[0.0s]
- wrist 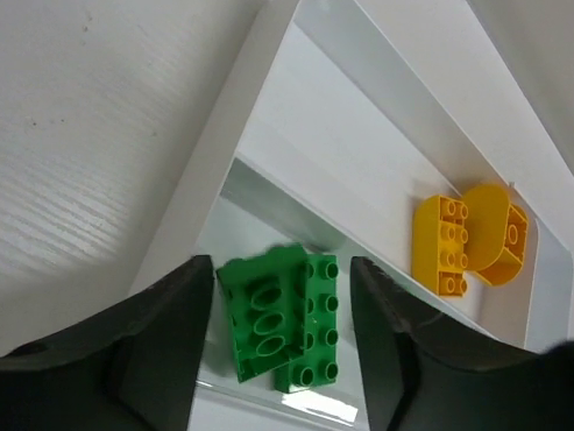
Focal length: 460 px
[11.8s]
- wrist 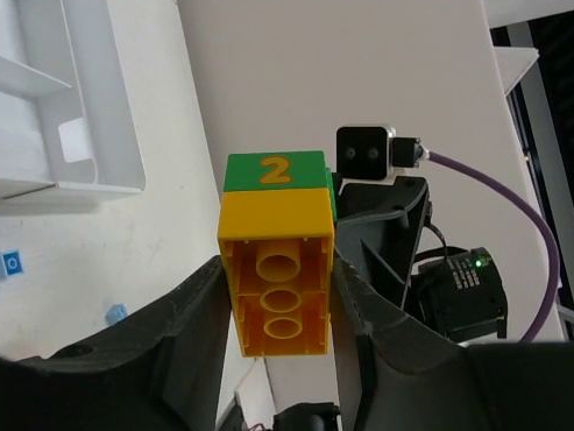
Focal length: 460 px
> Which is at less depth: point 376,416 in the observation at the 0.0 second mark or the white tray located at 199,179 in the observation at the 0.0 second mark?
Measured from the camera, the closer of point 376,416 in the observation at the 0.0 second mark and the white tray located at 199,179 in the observation at the 0.0 second mark is point 376,416 in the observation at the 0.0 second mark.
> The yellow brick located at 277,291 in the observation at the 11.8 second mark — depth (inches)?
By my estimate, the yellow brick located at 277,291 in the observation at the 11.8 second mark is 5.8 inches from the camera.
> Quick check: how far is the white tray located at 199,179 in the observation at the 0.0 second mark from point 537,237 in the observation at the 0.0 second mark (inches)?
As the crow flies, the white tray located at 199,179 in the observation at the 0.0 second mark to point 537,237 in the observation at the 0.0 second mark is 10.8 inches.
